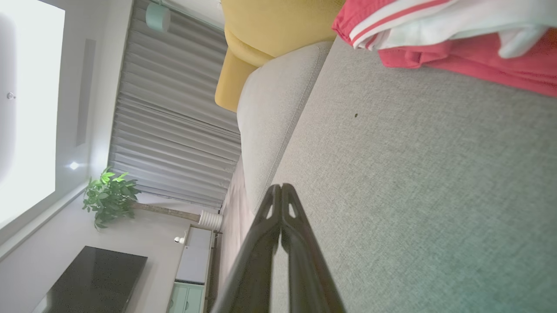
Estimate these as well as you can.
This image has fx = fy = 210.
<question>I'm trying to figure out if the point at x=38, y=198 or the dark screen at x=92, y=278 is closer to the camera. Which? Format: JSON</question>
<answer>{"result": "dark screen at x=92, y=278"}</answer>
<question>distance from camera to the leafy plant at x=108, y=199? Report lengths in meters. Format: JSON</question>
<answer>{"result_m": 2.85}</answer>
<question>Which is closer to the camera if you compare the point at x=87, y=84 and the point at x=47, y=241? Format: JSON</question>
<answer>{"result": "point at x=47, y=241"}</answer>
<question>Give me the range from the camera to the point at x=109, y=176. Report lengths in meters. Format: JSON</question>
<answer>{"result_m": 3.01}</answer>
